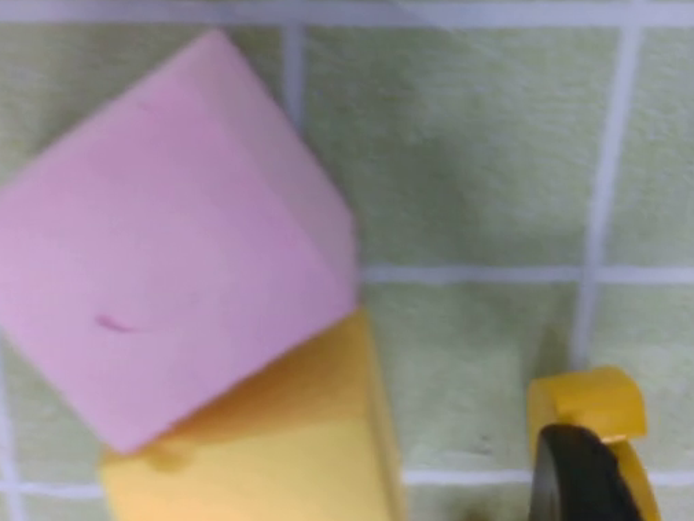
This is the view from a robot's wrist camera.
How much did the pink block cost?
The photo doesn't show what the pink block cost, so I can't tell.
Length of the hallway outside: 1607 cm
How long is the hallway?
The hallway is 1607 cm long.
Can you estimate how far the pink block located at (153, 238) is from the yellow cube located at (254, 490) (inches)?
approximately 1.4 in
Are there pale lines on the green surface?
Yes, they form a grid.
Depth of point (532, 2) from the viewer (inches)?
approximately 4.7 in
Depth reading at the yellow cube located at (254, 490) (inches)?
approximately 4.1 in
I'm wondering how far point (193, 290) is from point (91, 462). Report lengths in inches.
approximately 2.7 in
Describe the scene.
A pink block and a yellow block sit close together on the left, over a green surface marked with a pale grid. At the lower right is an orange-yellow piece with a black part in front of it, probably the tip of the gripper.
